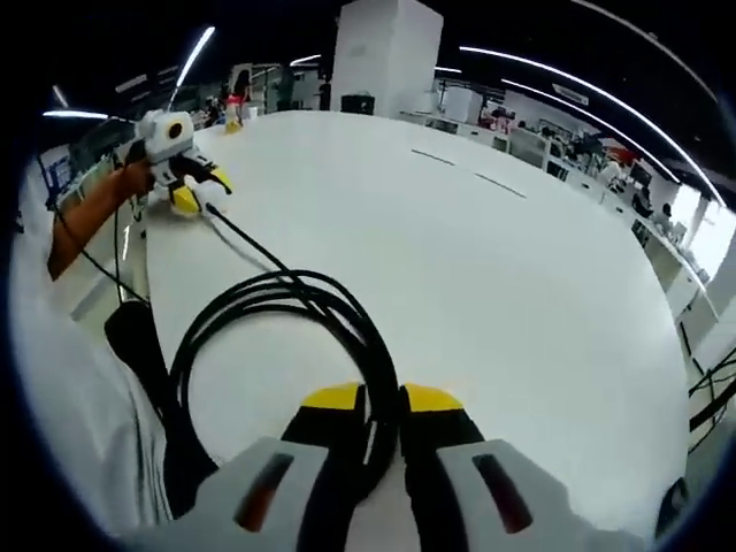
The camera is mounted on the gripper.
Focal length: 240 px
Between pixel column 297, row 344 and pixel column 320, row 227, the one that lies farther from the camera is pixel column 320, row 227.
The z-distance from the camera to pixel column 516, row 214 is 0.338 metres.
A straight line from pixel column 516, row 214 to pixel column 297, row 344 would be 0.366 metres long.
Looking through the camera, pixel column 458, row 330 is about 0.164 metres away.
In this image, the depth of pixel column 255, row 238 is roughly 0.216 metres.
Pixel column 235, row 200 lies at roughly 0.274 metres from the camera.
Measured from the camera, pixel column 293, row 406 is 0.113 metres away.
